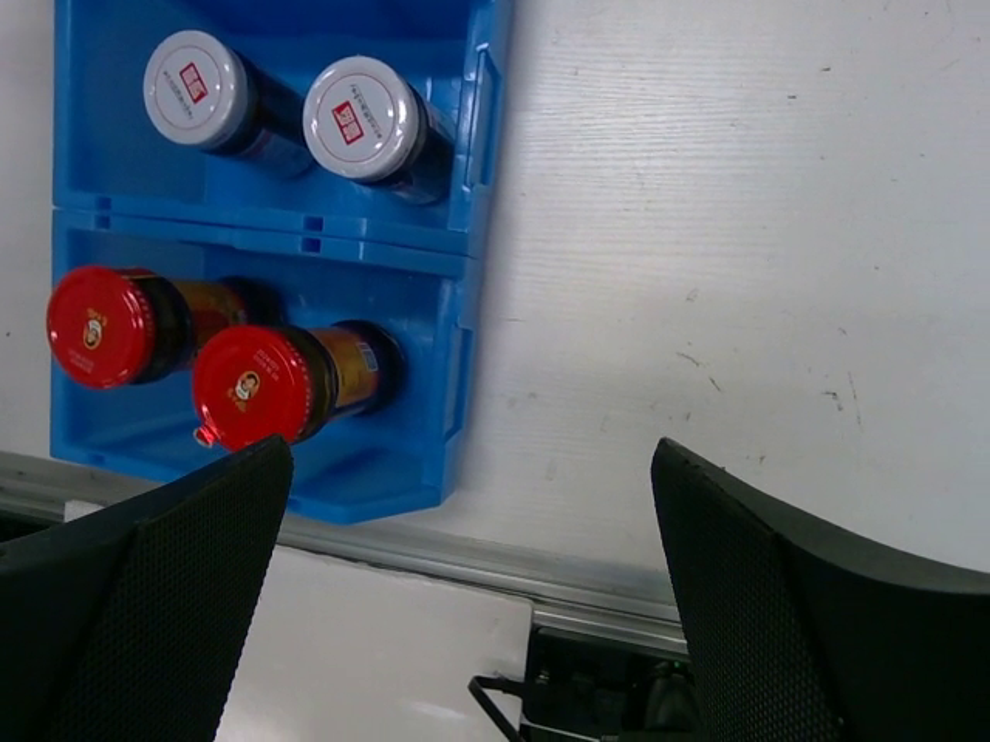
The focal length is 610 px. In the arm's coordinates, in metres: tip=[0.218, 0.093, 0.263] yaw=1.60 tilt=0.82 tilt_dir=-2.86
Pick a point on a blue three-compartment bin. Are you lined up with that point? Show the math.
Blue three-compartment bin: at (146, 201)
Spot straight below the gripper: (588, 368)
Offset right in the picture ≈ -0.231 m
Offset up in the picture ≈ 0.096 m
Picture right, in the arm's axes = (cos(yaw), sin(yaw)) = (cos(1.60), sin(1.60)) = (-0.029, 1.000)
Picture up, in the arm's axes = (-sin(yaw), cos(yaw)) = (-1.000, -0.029)
Move = offset right * picture right + offset up * picture up = -0.231 * (-0.029, 1.000) + 0.096 * (-1.000, -0.029) = (-0.089, -0.234) m
Target = tip + move = (0.218, 0.093) + (-0.089, -0.234) = (0.129, -0.141) m
Distance to move = sqrt((-0.089)^2 + (-0.234)^2) = 0.250 m
Lined up (within 0.02 m)? 0.250 >= 0.02, so no
